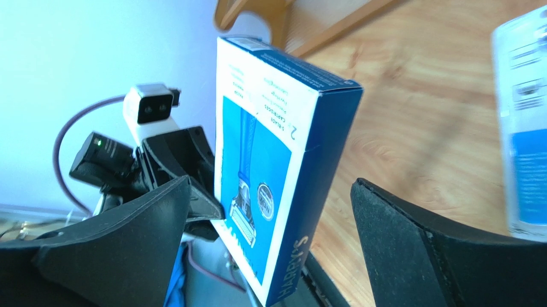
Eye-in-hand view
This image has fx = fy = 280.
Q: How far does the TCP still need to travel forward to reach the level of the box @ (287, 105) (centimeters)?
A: 2.9 centimeters
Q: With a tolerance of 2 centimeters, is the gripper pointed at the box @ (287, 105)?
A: no
